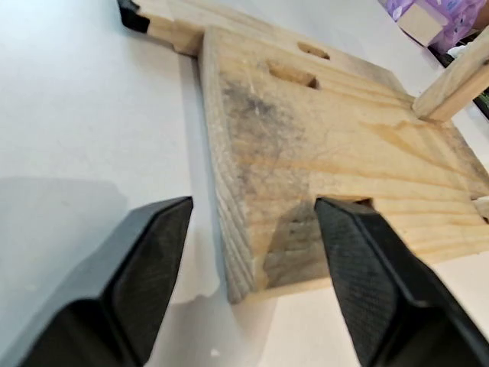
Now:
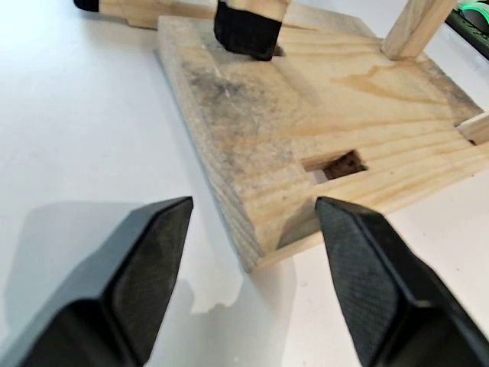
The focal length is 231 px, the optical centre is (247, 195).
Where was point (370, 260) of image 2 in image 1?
on the gripper
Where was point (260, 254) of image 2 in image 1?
moved
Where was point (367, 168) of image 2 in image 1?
hidden
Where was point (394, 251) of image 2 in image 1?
on the gripper
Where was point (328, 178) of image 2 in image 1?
hidden
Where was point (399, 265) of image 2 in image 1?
on the gripper
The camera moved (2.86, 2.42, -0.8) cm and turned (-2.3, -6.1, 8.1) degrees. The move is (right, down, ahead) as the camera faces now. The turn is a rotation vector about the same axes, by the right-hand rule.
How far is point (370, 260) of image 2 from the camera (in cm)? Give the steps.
Match in image 1: it moves with the camera, so can't triangulate
Depth by eye ≈ 6.1 cm
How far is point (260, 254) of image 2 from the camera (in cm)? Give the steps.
Match in image 1: it moved, so can't triangulate
Depth by eye ≈ 9.2 cm
